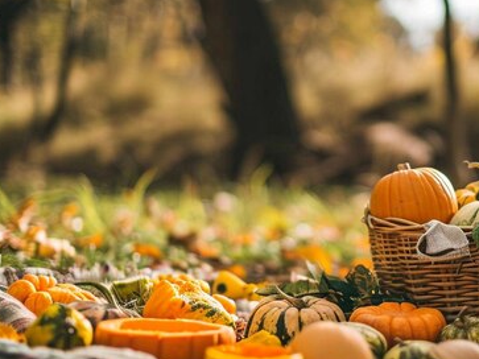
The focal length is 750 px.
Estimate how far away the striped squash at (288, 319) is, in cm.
267.6
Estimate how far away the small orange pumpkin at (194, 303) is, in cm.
277.1
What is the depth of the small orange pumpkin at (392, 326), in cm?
259.2
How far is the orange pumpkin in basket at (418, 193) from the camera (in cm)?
283.6
